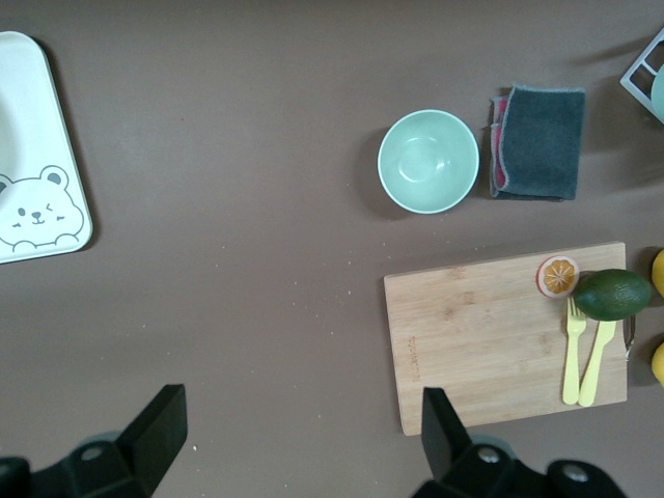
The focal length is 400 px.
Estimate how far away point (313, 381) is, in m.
0.571
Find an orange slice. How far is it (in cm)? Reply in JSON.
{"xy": [559, 275], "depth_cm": 53.6}
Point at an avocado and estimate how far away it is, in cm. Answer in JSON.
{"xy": [612, 295], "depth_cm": 48.7}
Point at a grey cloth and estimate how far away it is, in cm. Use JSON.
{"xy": [540, 143], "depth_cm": 50.5}
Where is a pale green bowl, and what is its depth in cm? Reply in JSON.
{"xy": [429, 160], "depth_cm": 50.7}
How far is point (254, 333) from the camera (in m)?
0.556
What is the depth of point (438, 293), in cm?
54.0
